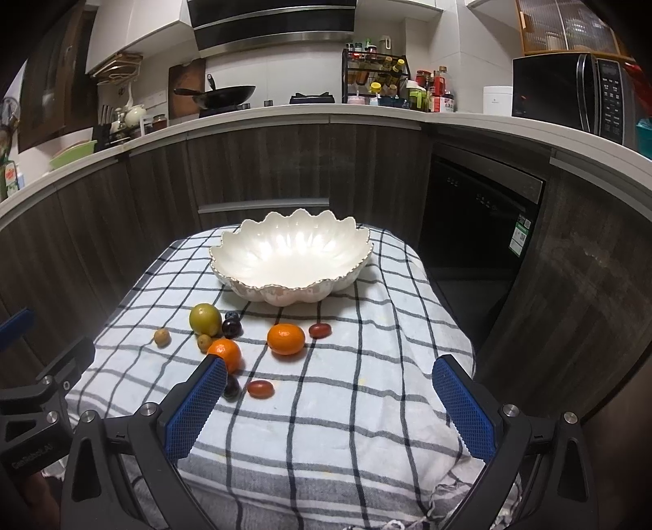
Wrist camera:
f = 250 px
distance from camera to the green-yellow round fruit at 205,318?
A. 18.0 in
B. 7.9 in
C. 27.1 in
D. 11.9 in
D. 11.9 in
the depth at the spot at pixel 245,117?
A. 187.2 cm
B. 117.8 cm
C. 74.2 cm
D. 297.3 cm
C. 74.2 cm
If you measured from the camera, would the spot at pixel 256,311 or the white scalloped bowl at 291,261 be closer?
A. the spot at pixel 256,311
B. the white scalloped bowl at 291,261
A. the spot at pixel 256,311
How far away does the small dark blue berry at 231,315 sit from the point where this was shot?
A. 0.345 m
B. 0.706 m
A. 0.345 m
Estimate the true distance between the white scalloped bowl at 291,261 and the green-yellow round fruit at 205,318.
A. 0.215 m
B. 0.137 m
A. 0.215 m
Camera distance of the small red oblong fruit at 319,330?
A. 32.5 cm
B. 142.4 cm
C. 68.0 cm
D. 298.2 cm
A. 32.5 cm
